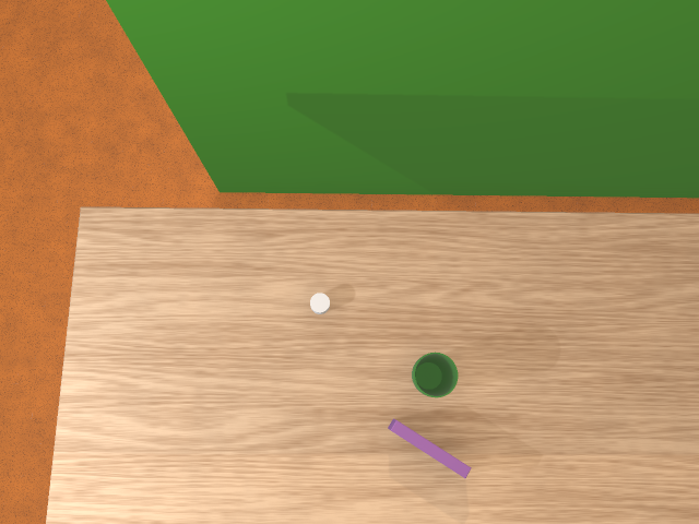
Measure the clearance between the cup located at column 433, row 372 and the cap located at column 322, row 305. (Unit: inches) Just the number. 4.6
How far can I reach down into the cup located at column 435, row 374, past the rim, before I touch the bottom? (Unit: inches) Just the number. 1.9
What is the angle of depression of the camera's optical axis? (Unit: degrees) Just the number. 77
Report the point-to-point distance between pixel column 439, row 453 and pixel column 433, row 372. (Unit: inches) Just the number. 3.6
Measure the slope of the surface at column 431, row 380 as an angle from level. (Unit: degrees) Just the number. 1
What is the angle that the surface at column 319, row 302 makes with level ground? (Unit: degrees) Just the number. 0
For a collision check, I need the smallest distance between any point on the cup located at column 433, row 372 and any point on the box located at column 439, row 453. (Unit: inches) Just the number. 1.5
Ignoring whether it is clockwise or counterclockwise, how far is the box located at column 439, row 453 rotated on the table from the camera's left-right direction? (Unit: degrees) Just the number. 32
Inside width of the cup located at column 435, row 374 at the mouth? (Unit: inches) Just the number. 1.8
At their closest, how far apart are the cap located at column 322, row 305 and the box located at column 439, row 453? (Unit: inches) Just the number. 5.7
